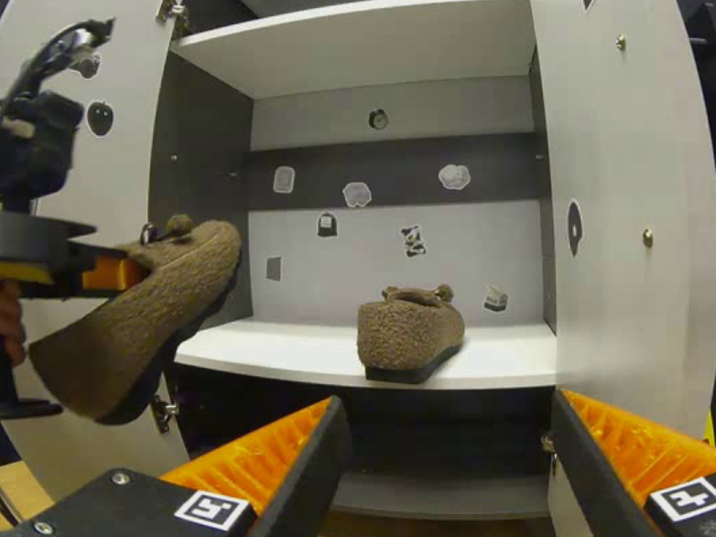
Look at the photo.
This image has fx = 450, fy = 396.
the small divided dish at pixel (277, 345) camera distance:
not found
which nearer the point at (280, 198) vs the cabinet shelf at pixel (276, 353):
the cabinet shelf at pixel (276, 353)
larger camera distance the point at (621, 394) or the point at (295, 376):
the point at (295, 376)
